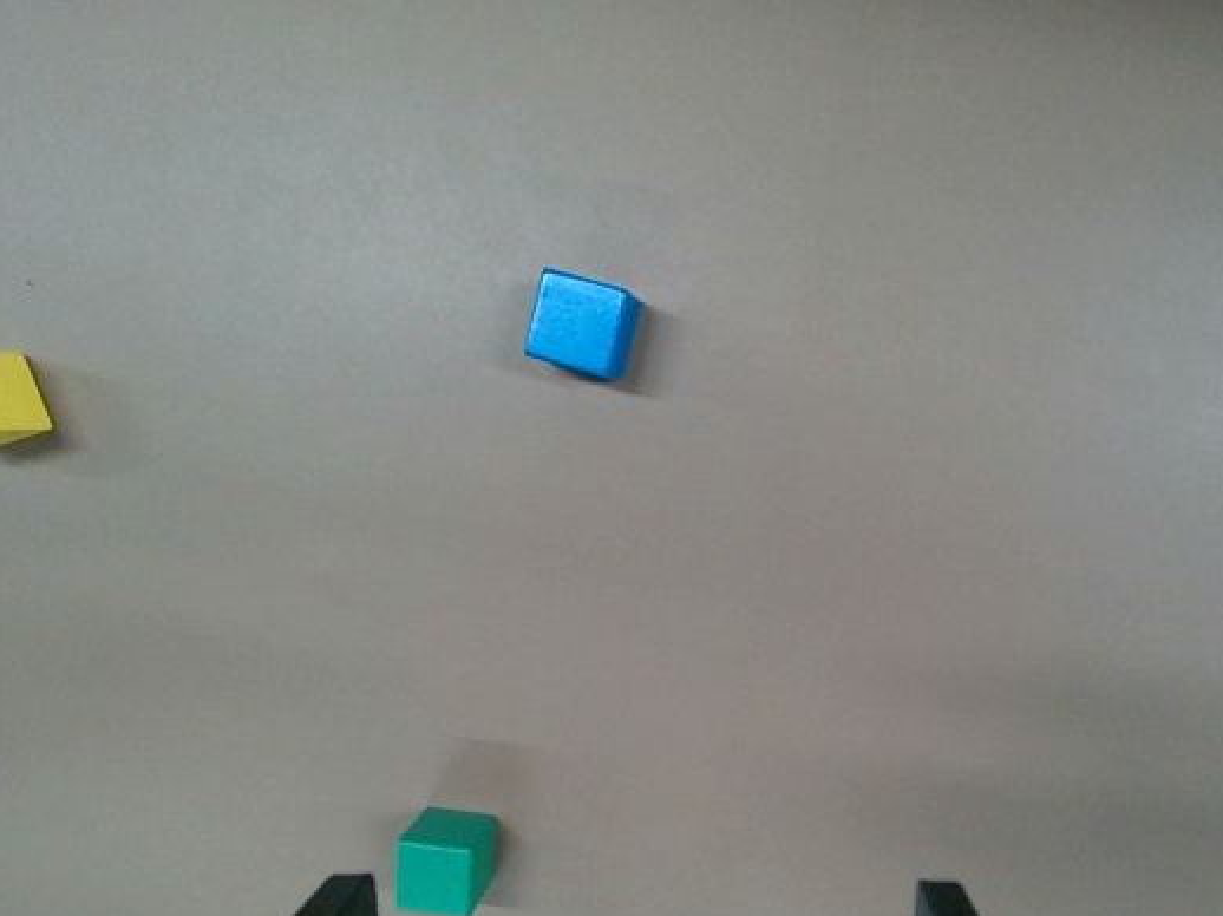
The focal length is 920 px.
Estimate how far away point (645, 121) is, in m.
0.532
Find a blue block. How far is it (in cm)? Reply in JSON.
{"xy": [581, 329], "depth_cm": 50.5}
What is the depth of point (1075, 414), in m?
0.545
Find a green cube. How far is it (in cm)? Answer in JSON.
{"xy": [445, 851], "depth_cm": 56.9}
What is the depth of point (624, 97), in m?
0.531
